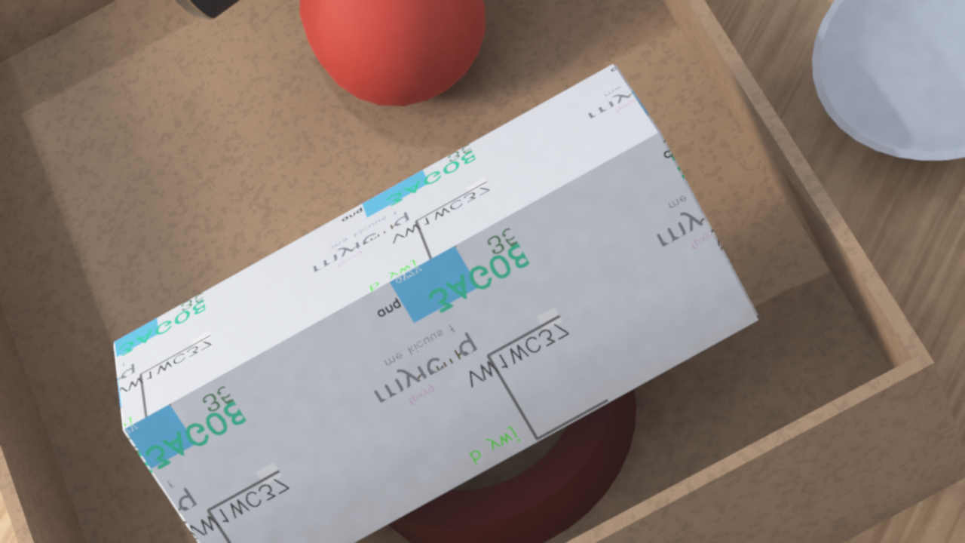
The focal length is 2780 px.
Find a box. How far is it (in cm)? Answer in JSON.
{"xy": [432, 329], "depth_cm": 91.1}
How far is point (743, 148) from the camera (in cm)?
104.4
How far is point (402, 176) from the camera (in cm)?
108.8
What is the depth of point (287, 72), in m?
1.135
